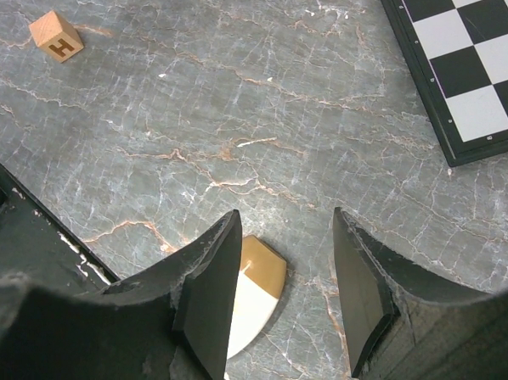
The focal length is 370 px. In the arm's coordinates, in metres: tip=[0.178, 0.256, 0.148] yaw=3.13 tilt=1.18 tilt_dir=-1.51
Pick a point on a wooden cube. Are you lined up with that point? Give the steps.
Wooden cube: at (55, 36)
Where the gripper would land if lowered straight down: (319, 250)
Offset right in the image ≈ -0.243 m
Offset up in the image ≈ 0.198 m
Image right, in the arm's axes = (cos(yaw), sin(yaw)) = (cos(3.13), sin(3.13)) = (-1.000, 0.012)
Image up, in the arm's axes = (-sin(yaw), cos(yaw)) = (-0.012, -1.000)
Move = offset right × image right + offset up × image up = -0.243 × (-1.000, 0.012) + 0.198 × (-0.012, -1.000) = (0.241, -0.201) m
New position = tip + move = (0.178, 0.256) + (0.241, -0.201) = (0.419, 0.055) m
Length of the move = √(0.241² + (-0.201)²) = 0.314 m
Lined up (within 0.02 m)? 0.314 ≥ 0.02, so no
